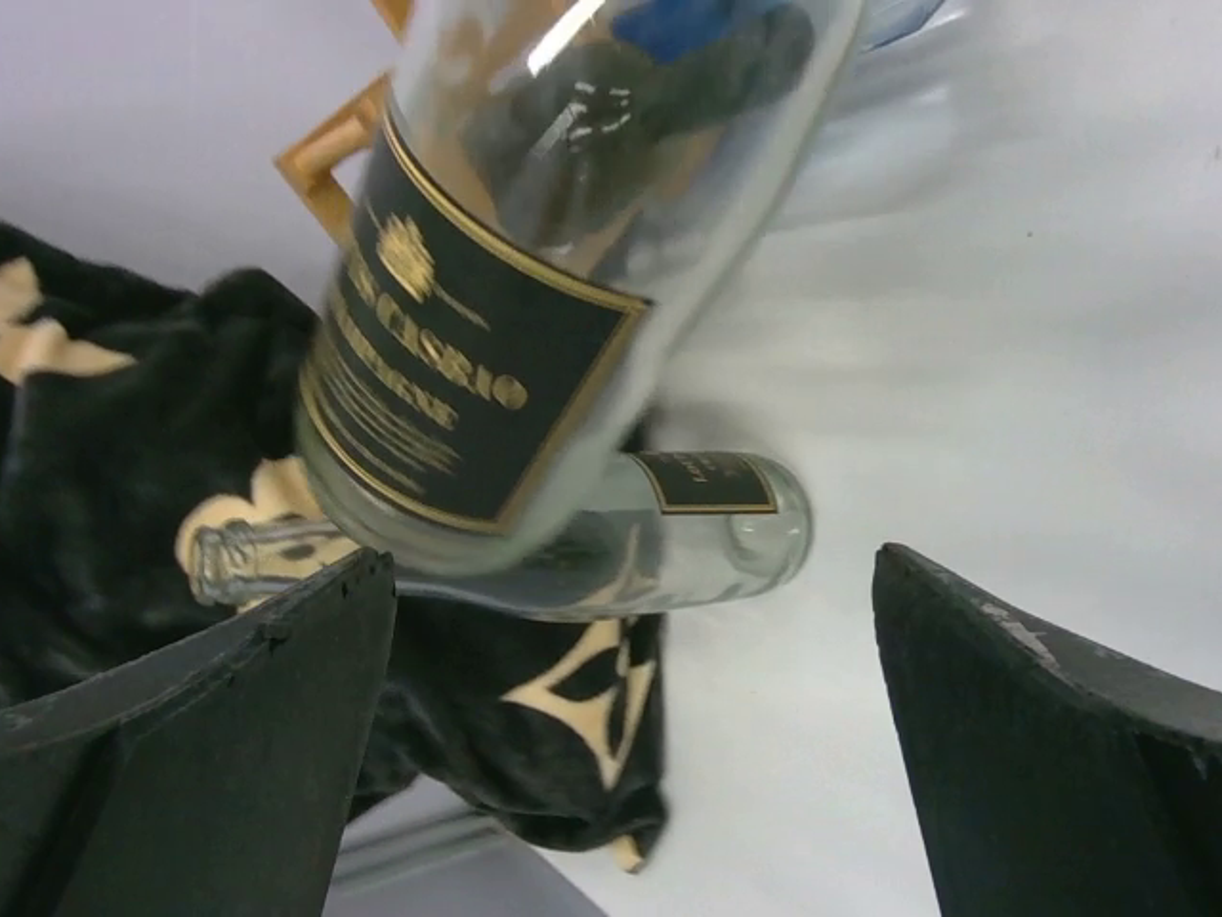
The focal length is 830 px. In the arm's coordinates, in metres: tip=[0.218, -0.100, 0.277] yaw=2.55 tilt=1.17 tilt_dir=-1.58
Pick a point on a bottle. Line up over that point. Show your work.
Bottle: pixel (585, 142)
Spot straight below the gripper: (1184, 503)
Offset right in the image ≈ -0.006 m
Offset up in the image ≈ 0.077 m
Image right, in the arm's axes = (cos(yaw), sin(yaw)) = (cos(2.55), sin(2.55)) = (-0.830, 0.558)
Image up, in the arm's axes = (-sin(yaw), cos(yaw)) = (-0.558, -0.830)
Move = offset right × image right + offset up × image up = -0.006 × (-0.830, 0.558) + 0.077 × (-0.558, -0.830) = (-0.038, -0.067) m
Goal = tip + move = (0.218, -0.100) + (-0.038, -0.067) = (0.180, -0.167) m
Length of the move = √((-0.038)² + (-0.067)²) = 0.077 m
Lined up before the move (within 0.02 m)? 0.077 ≥ 0.02, so no
